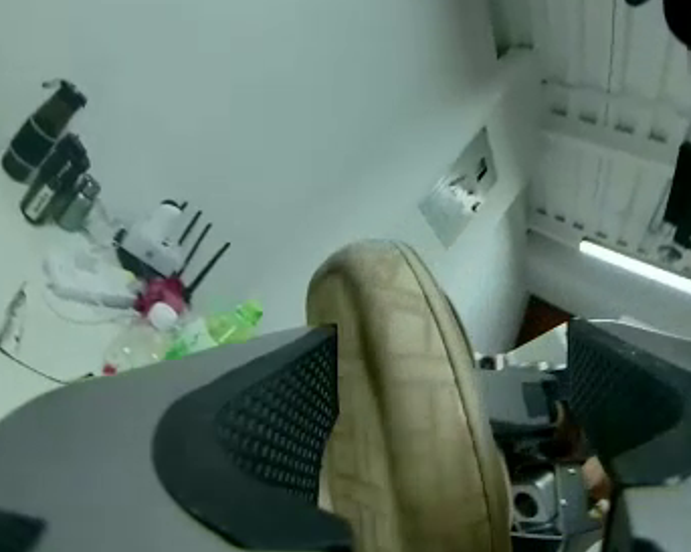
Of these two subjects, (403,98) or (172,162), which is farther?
(403,98)

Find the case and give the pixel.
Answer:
(407, 455)

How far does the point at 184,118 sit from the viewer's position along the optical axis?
869 mm

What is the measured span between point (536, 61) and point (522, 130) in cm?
49.0

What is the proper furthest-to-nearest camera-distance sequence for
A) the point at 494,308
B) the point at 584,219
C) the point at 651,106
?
1. the point at 494,308
2. the point at 584,219
3. the point at 651,106

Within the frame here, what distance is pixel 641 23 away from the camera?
664 millimetres

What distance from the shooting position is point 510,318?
160.32 inches

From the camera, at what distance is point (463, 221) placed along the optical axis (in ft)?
5.42

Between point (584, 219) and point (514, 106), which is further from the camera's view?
point (584, 219)

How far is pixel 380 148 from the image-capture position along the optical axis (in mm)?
1297

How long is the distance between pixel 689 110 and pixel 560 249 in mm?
2533

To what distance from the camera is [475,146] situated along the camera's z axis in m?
1.40

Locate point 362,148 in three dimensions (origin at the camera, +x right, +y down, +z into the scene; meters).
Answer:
(0.053, -0.534, 1.249)

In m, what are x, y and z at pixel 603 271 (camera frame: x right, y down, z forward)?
(2.826, 0.142, 2.710)

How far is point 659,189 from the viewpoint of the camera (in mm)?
1410

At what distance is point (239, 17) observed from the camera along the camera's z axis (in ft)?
2.48

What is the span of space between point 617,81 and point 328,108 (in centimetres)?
169.9

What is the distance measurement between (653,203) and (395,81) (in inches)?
89.44
